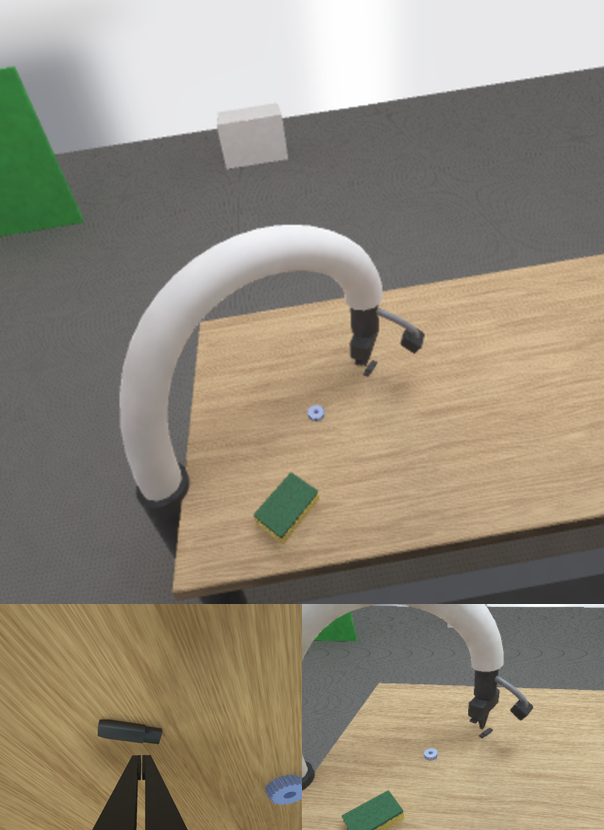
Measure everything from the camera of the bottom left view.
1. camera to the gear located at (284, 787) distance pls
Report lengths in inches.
~6.3 inches
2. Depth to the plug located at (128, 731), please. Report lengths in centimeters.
~12.2 centimeters
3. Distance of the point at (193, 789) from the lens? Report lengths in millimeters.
~175 millimeters
